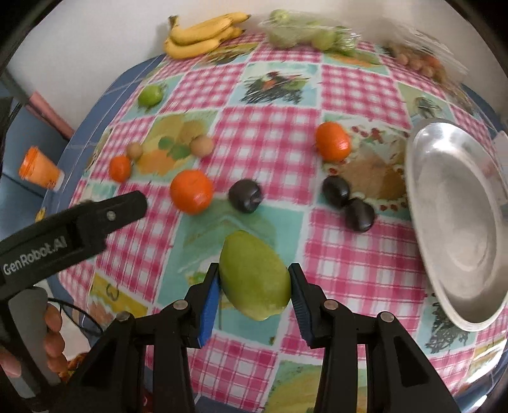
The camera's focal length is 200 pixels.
1. How wide is the green mango, so I know how far to open the claw (centimeters)?
3.8 centimetres
